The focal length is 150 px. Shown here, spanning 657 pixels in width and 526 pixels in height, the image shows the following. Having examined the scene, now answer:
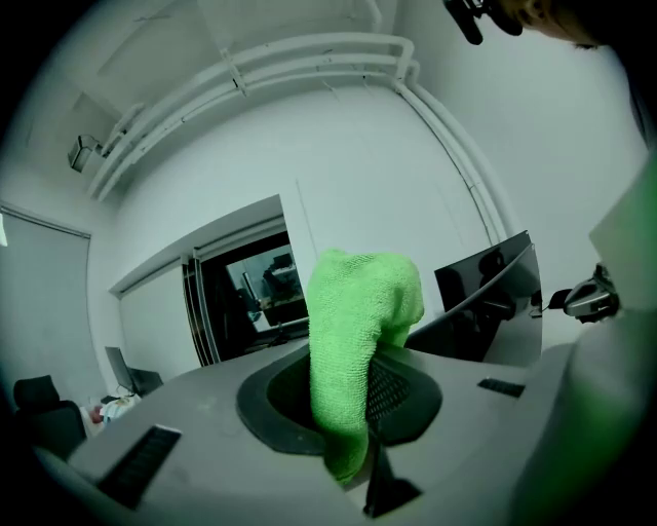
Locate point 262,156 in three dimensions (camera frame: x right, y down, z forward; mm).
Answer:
(-395, -615, 759)

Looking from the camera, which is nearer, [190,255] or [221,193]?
[221,193]

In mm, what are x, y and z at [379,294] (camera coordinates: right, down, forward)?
(26, 17, 80)

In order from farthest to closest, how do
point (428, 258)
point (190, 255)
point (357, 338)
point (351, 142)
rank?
point (190, 255) > point (351, 142) > point (428, 258) > point (357, 338)

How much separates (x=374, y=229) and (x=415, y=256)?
225mm

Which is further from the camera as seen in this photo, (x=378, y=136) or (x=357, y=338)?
(x=378, y=136)

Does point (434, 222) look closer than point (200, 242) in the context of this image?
Yes

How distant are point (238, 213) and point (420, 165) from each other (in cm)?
102.7

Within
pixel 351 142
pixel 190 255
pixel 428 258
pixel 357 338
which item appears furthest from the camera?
pixel 190 255

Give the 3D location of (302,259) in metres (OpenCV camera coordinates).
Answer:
(-0.118, -0.012, 0.649)

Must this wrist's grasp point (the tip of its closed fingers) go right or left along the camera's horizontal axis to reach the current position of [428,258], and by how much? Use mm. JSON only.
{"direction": "right", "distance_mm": 450}

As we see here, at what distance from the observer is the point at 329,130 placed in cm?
77.4

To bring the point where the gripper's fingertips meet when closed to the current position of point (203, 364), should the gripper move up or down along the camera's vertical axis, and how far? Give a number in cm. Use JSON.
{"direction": "down", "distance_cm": 60.0}

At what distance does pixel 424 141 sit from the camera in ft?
2.465

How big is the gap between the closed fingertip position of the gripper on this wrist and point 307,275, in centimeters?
54.1

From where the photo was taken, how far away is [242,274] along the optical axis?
96.1 centimetres

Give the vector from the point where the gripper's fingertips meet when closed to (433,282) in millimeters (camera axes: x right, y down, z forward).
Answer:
(468, 38, 523)

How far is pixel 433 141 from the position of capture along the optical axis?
75.2 cm

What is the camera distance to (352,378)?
0.243 ft

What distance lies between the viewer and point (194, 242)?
79.0cm

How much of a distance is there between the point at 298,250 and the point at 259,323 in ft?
2.388

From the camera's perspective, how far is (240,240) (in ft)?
2.841

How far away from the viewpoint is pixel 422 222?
676 millimetres

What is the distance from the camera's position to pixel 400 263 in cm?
9.1

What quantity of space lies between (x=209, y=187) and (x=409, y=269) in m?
1.109

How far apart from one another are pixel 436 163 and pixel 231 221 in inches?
48.51

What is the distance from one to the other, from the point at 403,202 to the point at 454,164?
525mm
